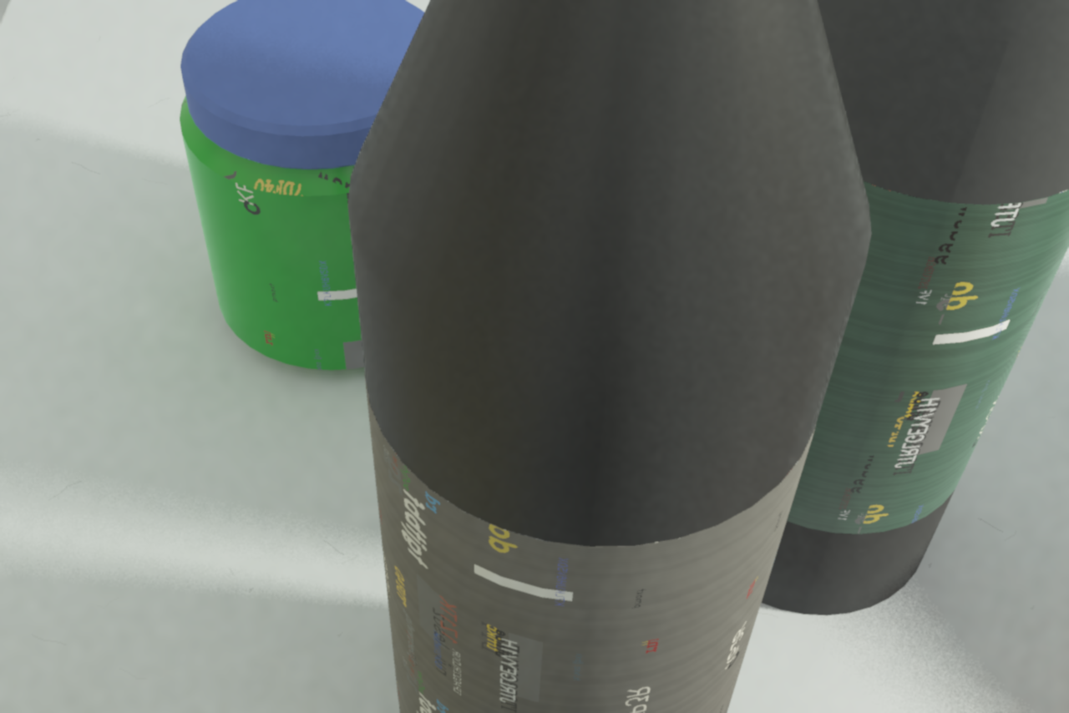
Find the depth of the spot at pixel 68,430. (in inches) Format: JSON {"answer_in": 15.1}
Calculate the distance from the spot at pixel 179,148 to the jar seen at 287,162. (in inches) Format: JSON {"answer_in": 6.3}
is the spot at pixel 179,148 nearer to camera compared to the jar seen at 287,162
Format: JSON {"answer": false}
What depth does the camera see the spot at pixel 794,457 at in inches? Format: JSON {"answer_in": 7.5}
